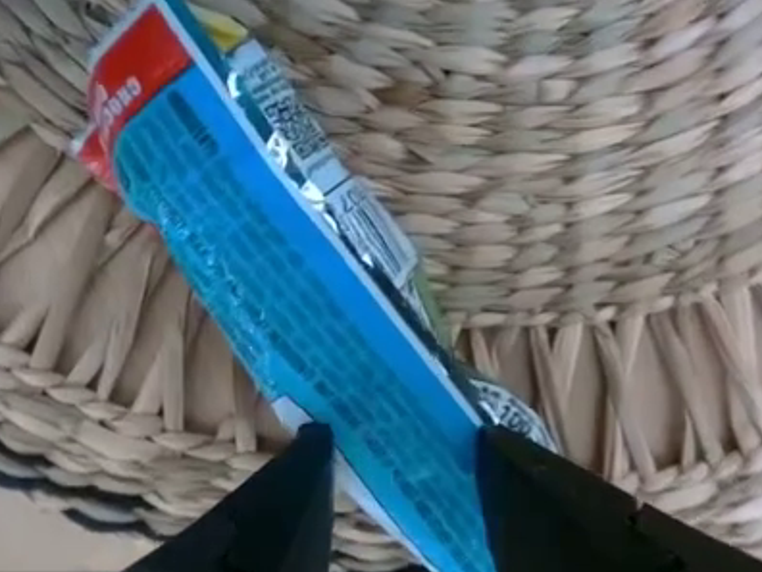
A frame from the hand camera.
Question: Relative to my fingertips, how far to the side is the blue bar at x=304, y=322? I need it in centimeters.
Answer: 1.7 cm to the left

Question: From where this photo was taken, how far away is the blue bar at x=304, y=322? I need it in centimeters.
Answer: approx. 10.0 cm

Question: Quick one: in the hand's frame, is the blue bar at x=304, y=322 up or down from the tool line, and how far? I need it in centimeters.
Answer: 2.3 cm up

